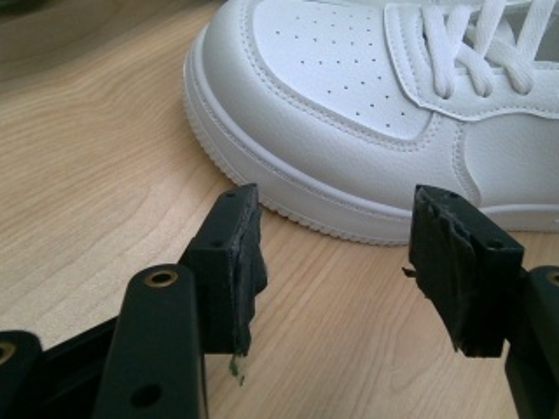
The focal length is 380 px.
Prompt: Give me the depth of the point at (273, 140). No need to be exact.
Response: Roughly 0.14 m from the viewpoint.

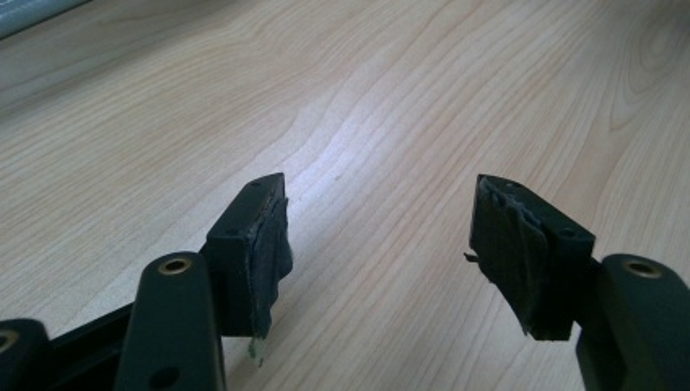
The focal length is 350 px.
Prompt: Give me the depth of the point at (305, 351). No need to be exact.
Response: Roughly 0.12 m from the viewpoint.

